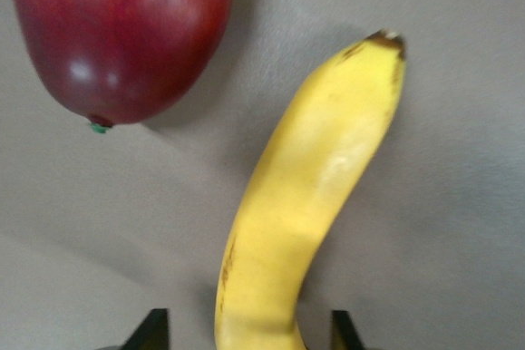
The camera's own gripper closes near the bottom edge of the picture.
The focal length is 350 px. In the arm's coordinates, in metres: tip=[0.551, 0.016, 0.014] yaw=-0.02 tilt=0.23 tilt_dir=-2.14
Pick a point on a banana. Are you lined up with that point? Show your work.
Banana: pixel (286, 244)
Spot straight below the gripper: (249, 335)
Error right in the image ≈ 0.019 m
Error up in the image ≈ 0.052 m
Image right, in the arm's axes = (cos(yaw), sin(yaw)) = (cos(-0.02), sin(-0.02)) = (1.000, -0.020)
Image up, in the arm's axes = (-sin(yaw), cos(yaw)) = (0.020, 1.000)
Move = error right × image right + error up × image up = 0.019 × (1.000, -0.020) + 0.052 × (0.020, 1.000) = (0.020, 0.052) m
New position = tip + move = (0.551, 0.016) + (0.020, 0.052) = (0.571, 0.068) m
Distance to move = √(0.020² + 0.052²) = 0.056 m
Lined up (within 0.02 m)? 0.056 ≥ 0.02, so no
